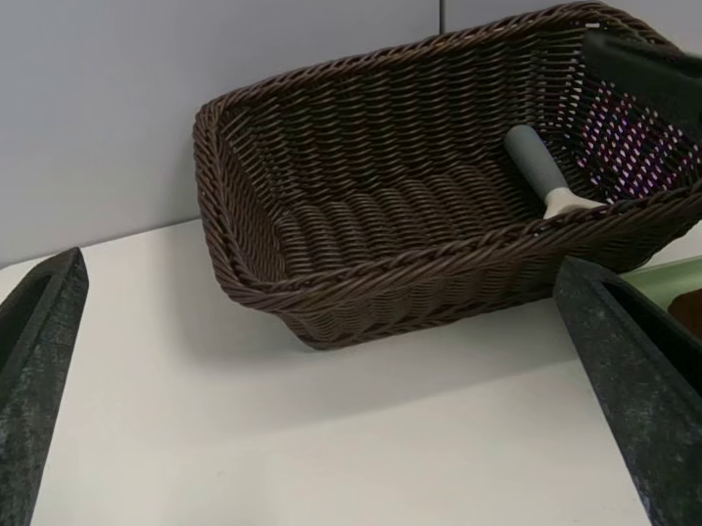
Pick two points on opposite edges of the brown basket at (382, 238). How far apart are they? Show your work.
Physical size ~ 18.9 cm
Edge pixels: (433, 37), (499, 309)
Apparent size = sqrt((499 - 433)**2 + (309 - 37)**2) = 280 px
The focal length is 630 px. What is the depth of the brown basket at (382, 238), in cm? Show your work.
Depth = focal length * physical size / apparent size = 630 * 18.9 / 280 = 42.5 cm
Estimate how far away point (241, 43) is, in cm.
42.1
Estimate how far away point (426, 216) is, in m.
0.453
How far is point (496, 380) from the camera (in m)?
0.370
